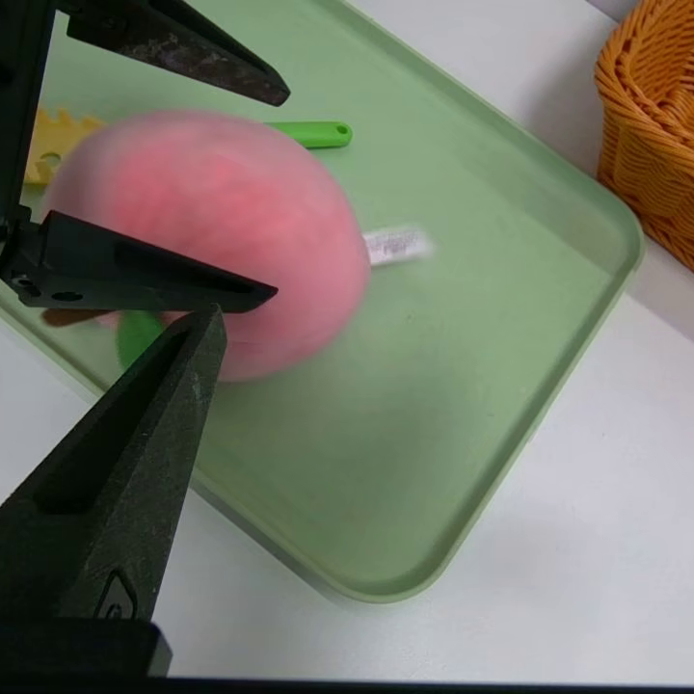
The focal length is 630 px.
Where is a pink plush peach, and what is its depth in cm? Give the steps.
Position in the image: (190, 179)
Endpoints: (118, 122), (337, 334)
Size in pixels = √((337 - 118)² + (334 - 122)²) = 305 px
Physical size ≈ 10.6 cm
Distance from the camera = focal length · physical size / size in pixels = 630 · 10.6 / 305 = 21.9 cm
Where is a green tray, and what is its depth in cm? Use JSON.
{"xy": [360, 446], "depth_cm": 28.1}
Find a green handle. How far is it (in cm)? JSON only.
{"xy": [318, 133], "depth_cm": 33.3}
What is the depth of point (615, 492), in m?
0.301
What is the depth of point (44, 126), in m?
0.298
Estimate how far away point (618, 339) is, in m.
0.339
